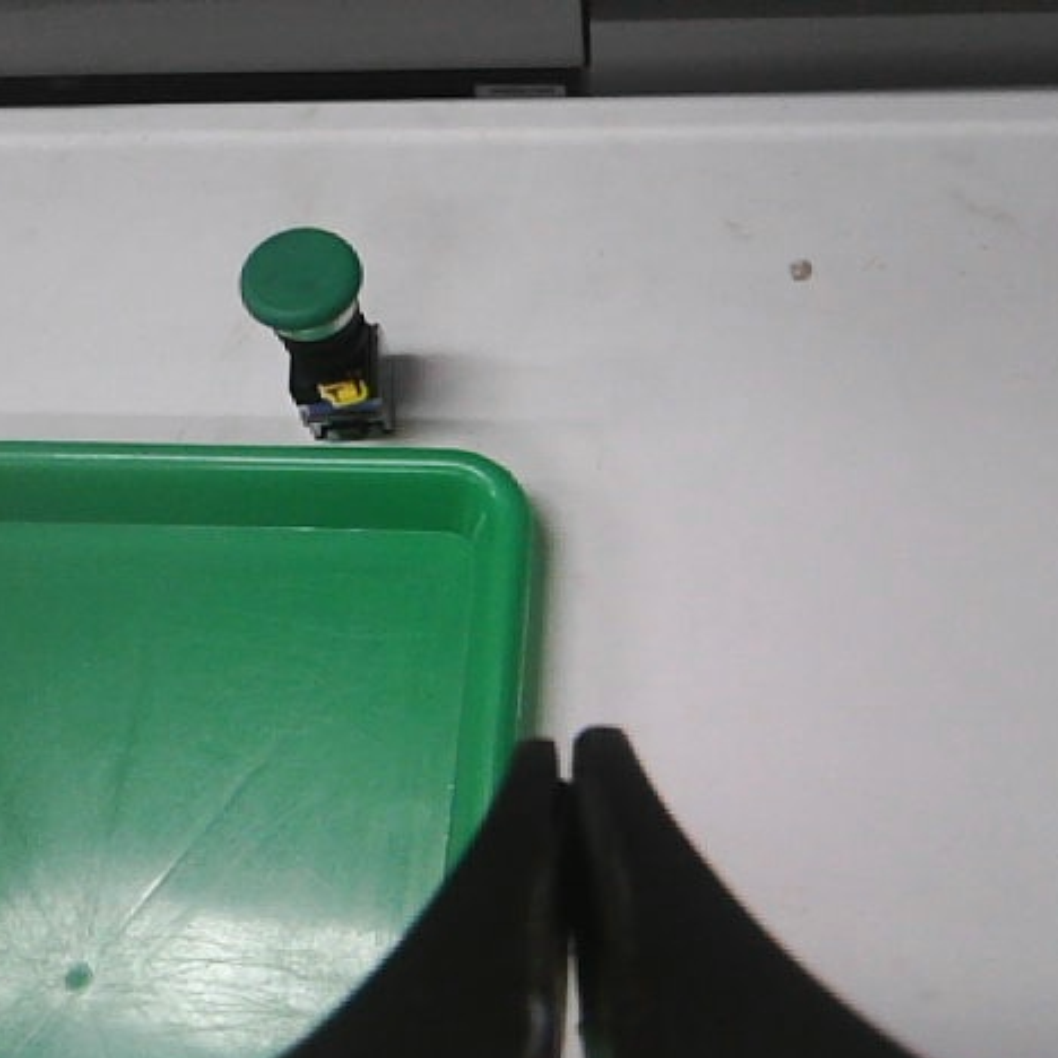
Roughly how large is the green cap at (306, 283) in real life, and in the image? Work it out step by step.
True span ~ 3.7 cm
Edge pixels: (251, 255), (350, 305)
Apparent span = sqrt((350 - 251)**2 + (305 - 255)**2) = 111 px
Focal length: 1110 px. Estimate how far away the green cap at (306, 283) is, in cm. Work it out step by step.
Distance = focal length * true span / apparent span = 1110 * 3.7 / 111 = 37.0 cm
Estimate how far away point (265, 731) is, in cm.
35.9
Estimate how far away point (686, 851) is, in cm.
8.8
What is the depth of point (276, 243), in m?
0.354
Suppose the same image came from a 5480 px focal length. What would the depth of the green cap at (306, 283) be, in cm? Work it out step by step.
Distance = focal length * true span / apparent span = 5480 * 3.7 / 111 = 182.7 cm
